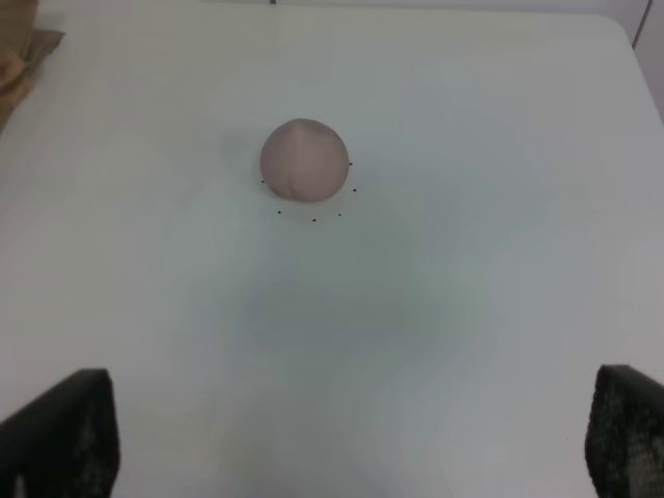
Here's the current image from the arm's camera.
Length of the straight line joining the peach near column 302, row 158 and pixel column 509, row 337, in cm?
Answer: About 19.5 centimeters apart.
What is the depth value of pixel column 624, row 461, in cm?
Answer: 10.6 centimeters, roughly.
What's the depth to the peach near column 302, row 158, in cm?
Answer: Around 46.8 centimeters.
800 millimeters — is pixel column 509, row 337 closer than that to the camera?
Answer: yes
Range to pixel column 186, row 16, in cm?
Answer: Approximately 66.7 centimeters.
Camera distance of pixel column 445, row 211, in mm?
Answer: Depth: 503 millimeters.
